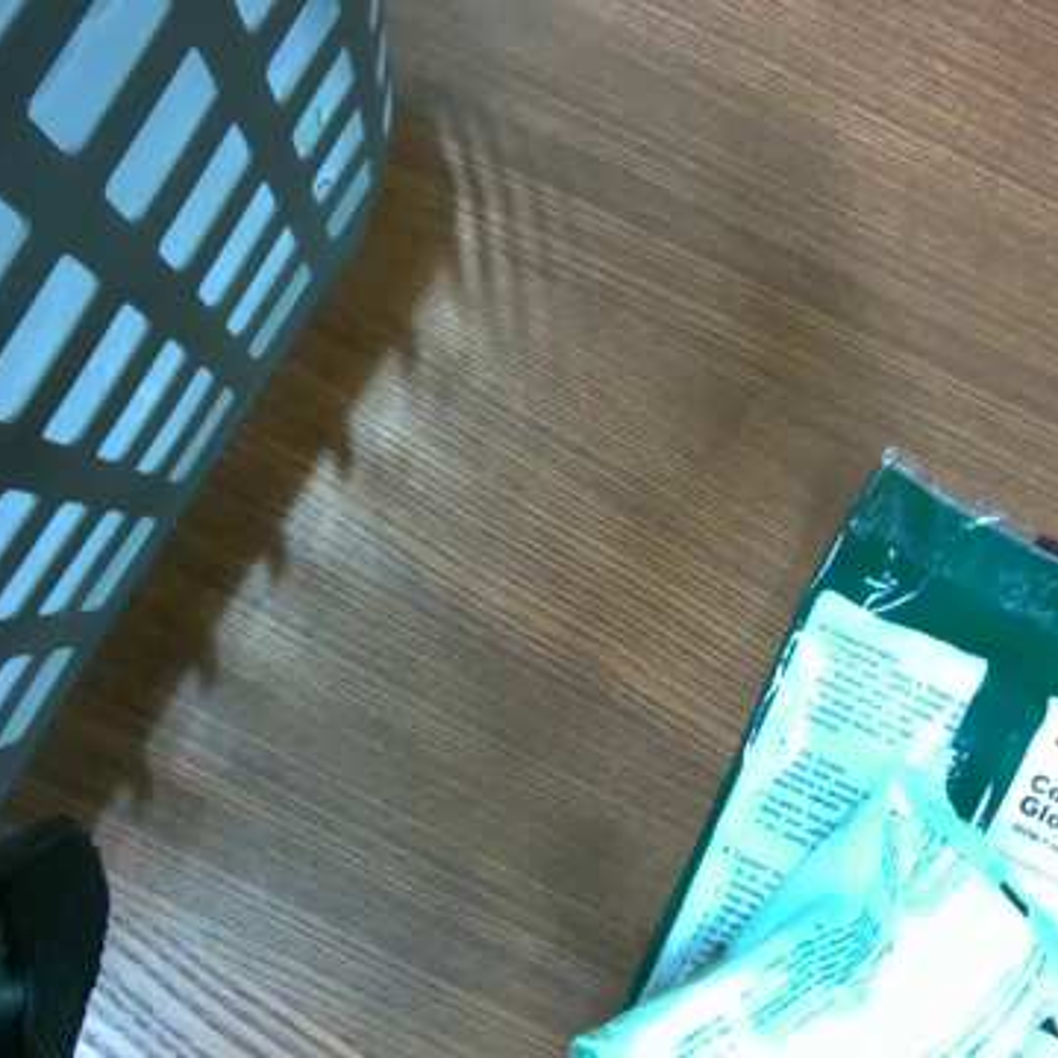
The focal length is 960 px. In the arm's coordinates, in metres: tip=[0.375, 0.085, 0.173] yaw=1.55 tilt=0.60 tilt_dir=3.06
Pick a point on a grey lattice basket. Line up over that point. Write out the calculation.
Grey lattice basket: pixel (16, 201)
Where the gripper would land: (575, 735)
Gap right in the picture ≈ -0.074 m
Gap up in the picture ≈ 0.077 m
Picture right, in the arm's axes = (cos(yaw), sin(yaw)) = (cos(1.55), sin(1.55)) = (0.021, 1.000)
Picture up, in the arm's axes = (-sin(yaw), cos(yaw)) = (-1.000, 0.021)
Move = gap right * picture right + gap up * picture up = -0.074 * (0.021, 1.000) + 0.077 * (-1.000, 0.021) = (-0.079, -0.072) m
New position = tip + move = (0.375, 0.085) + (-0.079, -0.072) = (0.296, 0.013) m
Distance to move = sqrt((-0.079)^2 + (-0.072)^2) = 0.107 m
Lined up before moving (within 0.02 m)? 0.107 >= 0.02, so no
